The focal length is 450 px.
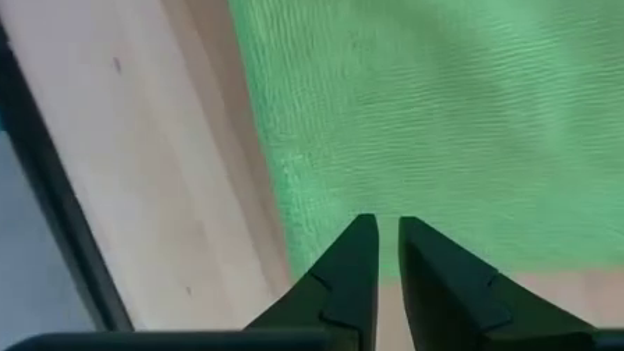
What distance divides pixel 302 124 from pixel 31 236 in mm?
135

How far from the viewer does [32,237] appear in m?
0.207

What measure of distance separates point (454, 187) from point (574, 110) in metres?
0.043

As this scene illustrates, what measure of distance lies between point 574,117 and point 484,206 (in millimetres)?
39

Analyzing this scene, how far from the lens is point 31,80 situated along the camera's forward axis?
0.602 ft

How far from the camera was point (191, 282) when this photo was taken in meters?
0.189

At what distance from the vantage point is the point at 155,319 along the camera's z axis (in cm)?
20.0

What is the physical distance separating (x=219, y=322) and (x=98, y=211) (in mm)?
67

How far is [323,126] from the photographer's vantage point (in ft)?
0.503

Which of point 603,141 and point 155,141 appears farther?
point 155,141

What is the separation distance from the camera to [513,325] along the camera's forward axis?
0.058 m

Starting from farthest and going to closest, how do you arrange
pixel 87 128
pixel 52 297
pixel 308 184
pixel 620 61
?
pixel 52 297
pixel 87 128
pixel 308 184
pixel 620 61

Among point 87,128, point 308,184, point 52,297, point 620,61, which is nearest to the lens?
point 620,61

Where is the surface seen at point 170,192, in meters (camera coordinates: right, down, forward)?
(-0.053, 0.006, 0.179)

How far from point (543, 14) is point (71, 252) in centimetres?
20.2

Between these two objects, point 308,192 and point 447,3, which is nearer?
point 447,3

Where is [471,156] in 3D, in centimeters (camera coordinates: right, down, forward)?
(5.1, -0.6, 14.1)

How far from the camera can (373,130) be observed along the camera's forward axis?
5.85 inches

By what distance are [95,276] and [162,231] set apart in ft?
0.139

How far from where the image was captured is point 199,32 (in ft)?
0.515

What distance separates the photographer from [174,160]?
17.5 cm

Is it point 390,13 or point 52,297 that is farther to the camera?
point 52,297

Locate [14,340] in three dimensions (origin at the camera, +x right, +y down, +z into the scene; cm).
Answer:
(-14.0, 7.8, 23.0)
